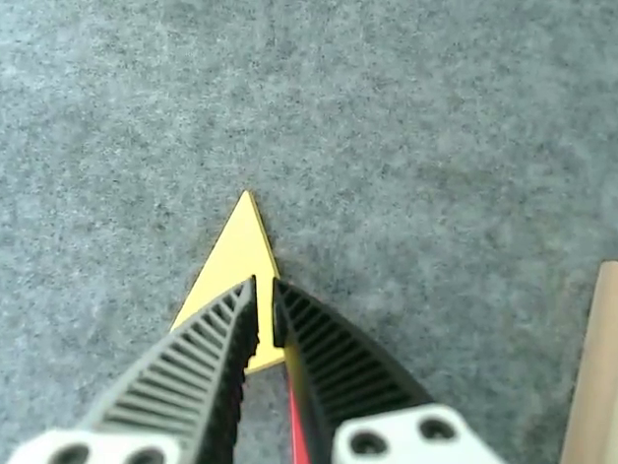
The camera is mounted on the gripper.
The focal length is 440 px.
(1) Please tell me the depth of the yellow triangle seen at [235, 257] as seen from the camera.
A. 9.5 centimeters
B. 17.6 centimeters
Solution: B
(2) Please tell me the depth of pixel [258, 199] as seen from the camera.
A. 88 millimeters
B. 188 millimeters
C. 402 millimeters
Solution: B
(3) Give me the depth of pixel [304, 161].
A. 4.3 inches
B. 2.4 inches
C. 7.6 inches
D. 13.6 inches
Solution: C
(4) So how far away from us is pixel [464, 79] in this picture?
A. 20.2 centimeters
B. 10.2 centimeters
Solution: A
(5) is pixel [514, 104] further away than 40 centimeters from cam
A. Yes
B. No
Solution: B
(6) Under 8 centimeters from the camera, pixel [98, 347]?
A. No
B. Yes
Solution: A
